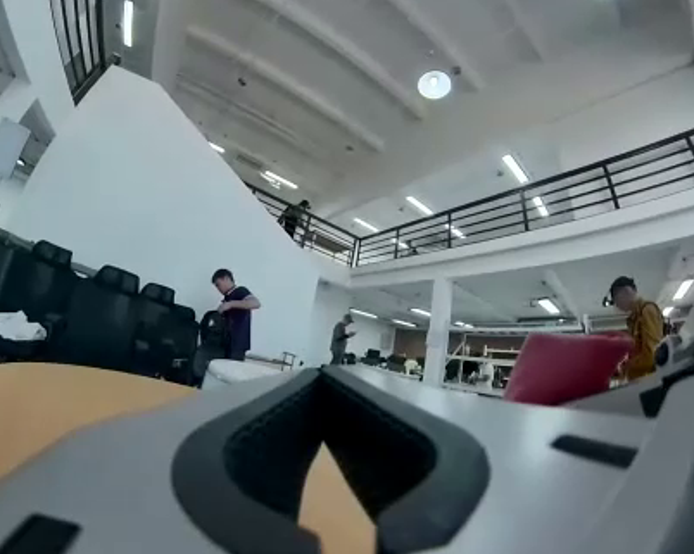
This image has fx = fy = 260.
(1) In this picture, how far from the camera is pixel (442, 340)? Use centimeters.
Solution: Pixel (442, 340) has a depth from the camera of 392 cm.
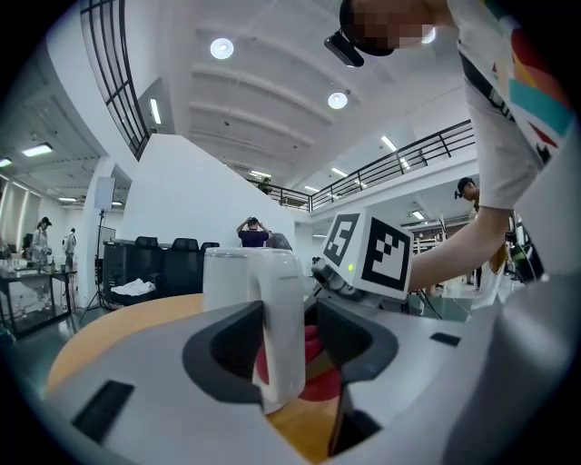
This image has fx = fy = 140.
(2) In this picture, how far from the camera is pixel (322, 154)? Use centimeters.
Solution: Pixel (322, 154) has a depth from the camera of 567 cm.
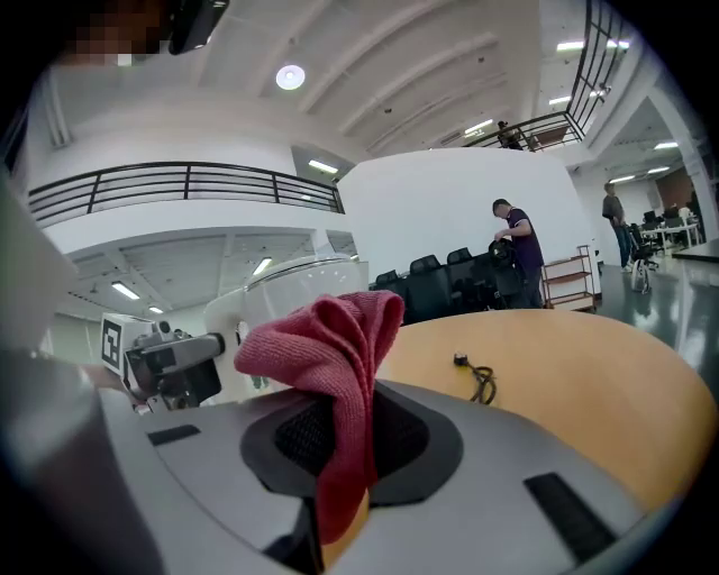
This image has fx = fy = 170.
(3) In this picture, how far from the camera is pixel (366, 210)? Use centimeters.
Solution: Pixel (366, 210) has a depth from the camera of 319 cm.
